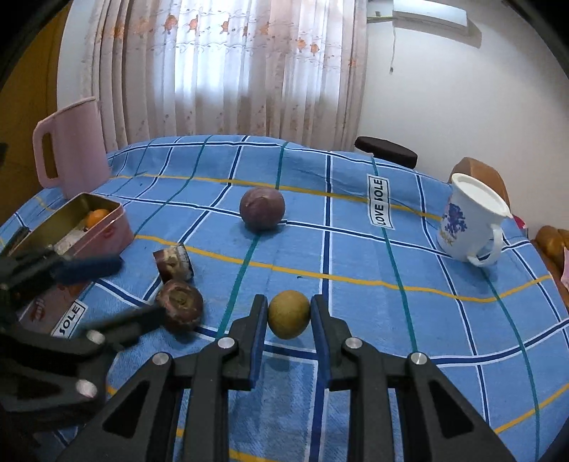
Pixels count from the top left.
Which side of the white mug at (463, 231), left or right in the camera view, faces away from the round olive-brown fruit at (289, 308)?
right

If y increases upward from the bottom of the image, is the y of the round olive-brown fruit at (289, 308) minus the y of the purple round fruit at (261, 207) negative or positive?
negative

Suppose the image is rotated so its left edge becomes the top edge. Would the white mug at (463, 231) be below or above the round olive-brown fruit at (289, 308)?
below

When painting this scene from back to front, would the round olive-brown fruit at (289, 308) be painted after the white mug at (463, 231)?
yes

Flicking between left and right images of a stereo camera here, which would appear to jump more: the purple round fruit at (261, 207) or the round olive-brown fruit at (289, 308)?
the round olive-brown fruit

